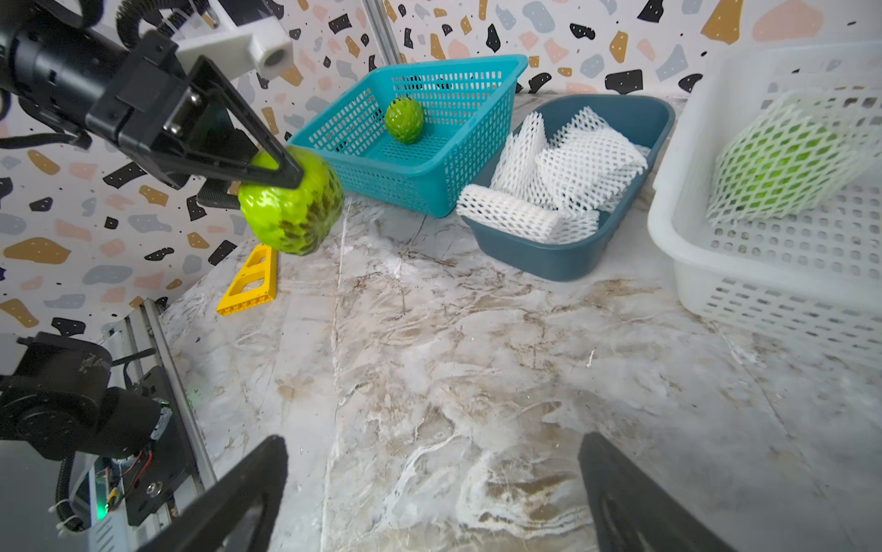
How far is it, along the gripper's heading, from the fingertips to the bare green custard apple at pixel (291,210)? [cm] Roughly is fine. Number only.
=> 14
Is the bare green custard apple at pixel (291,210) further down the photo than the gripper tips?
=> no
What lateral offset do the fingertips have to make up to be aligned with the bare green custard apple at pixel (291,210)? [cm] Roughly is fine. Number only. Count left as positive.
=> 10
